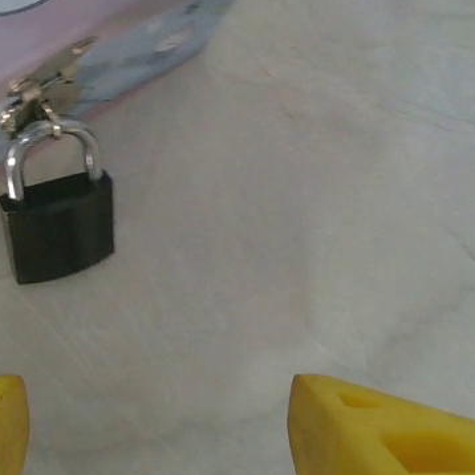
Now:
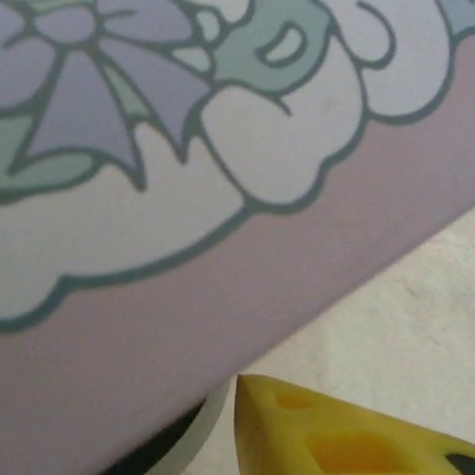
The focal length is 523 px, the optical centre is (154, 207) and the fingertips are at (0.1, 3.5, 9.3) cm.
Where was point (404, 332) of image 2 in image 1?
[284, 143]
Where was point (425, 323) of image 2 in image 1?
[304, 136]
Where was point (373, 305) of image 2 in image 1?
[256, 125]
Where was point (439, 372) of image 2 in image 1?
[317, 171]
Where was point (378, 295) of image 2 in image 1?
[261, 118]
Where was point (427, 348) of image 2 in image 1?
[306, 154]
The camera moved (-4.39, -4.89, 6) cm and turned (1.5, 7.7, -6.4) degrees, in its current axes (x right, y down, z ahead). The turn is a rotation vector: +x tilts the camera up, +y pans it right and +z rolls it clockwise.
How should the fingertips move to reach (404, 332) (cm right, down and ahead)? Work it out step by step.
In image 1: (284, 143)
Lens distortion: small
With the camera's turn undone = (284, 143) rotated by (-1.5, -7.7, 6.4) degrees = (217, 169)
Shift in x = 217 − 404 = -187 px
Pixels from centre = 217 − 154 = 63 px
Depth = (focal length × move right − pixels from centre × move ahead) / shift = (523 × (-4.39) − 63 × 6) / (-187) = (-2295.97 − 378) / (-187) = -2673.97 / (-187) = 14.3 cm
Right of the camera = (x − centre x) × depth / focal length = (404 − 154) × 14.3 / 523 = 6.8 cm
Down from the camera = (y − centre y) × depth / focal length = (332 − 207) × 14.3 / 523 = 3.4 cm
Offset = (right, down, depth) − fingertips = (6.8, 3.4, 14.3) − (0.1, 3.5, 9.3) = (6.7, -0.1, 5.0) cm
Is that point where the fingertips would close? no
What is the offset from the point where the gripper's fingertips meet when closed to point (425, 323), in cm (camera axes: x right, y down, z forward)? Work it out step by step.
In image 1: (304, 136)
Lens distortion: small
With the camera's turn undone = (304, 136) rotated by (-1.5, -7.7, 6.4) degrees = (236, 165)
Shift in x = 236 − 425 = -189 px
Pixels from centre = 236 − 154 = 82 px
Depth = (focal length × move right − pixels from centre × move ahead) / shift = (523 × (-4.39) − 82 × 6) / (-189) = (-2295.97 − 492) / (-189) = -2787.97 / (-189) = 14.8 cm
Right of the camera = (x − centre x) × depth / focal length = (425 − 154) × 14.8 / 523 = 7.7 cm
Down from the camera = (y − centre y) × depth / focal length = (323 − 207) × 14.8 / 523 = 3.3 cm
Offset = (right, down, depth) − fingertips = (7.7, 3.3, 14.8) − (0.1, 3.5, 9.3) = (7.6, -0.2, 5.5) cm
Is that point where the fingertips would close? no
